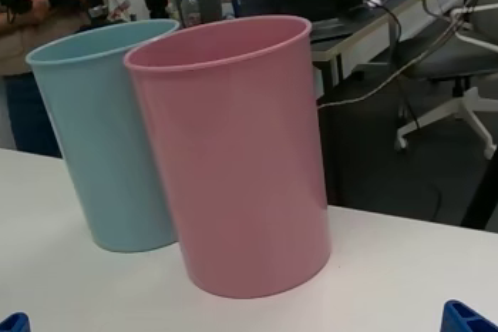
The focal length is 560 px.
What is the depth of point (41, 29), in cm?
151.5
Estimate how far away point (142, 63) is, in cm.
51.7
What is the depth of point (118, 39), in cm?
63.3
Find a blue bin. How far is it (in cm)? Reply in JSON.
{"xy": [96, 114], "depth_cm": 53.9}
